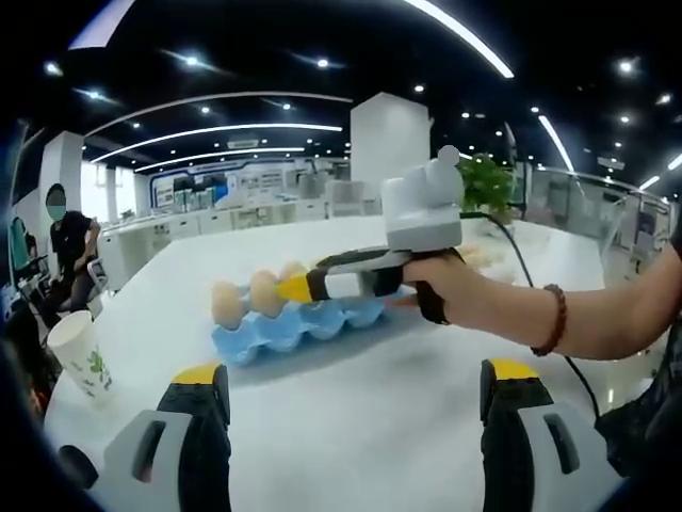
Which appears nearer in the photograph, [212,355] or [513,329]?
[513,329]

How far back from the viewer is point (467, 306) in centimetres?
16.9

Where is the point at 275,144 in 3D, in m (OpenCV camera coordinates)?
(-1.916, -2.948, 5.036)

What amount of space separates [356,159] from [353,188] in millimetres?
1199

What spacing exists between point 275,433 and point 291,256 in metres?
0.460

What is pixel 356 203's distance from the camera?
317.6 cm

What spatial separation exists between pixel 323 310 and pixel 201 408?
7.52 inches

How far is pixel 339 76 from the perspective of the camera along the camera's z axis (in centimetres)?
280.1

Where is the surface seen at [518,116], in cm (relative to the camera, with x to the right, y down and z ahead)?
(343.1, -291.7, 293.7)

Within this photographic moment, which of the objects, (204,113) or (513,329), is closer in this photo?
(513,329)

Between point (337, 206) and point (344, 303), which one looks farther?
point (337, 206)

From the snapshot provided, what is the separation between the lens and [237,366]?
0.193 metres

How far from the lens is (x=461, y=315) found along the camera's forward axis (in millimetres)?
175

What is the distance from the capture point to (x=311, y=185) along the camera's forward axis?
3390mm

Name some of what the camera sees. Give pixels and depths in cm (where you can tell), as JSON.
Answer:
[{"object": "table", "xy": [352, 427], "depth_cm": 13.7}, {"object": "blue egg tray", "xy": [293, 329], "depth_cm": 22.2}, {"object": "paper cup", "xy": [80, 352]}]

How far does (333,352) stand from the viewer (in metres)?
0.225

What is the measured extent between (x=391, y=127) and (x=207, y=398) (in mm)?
3842

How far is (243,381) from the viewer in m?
0.175
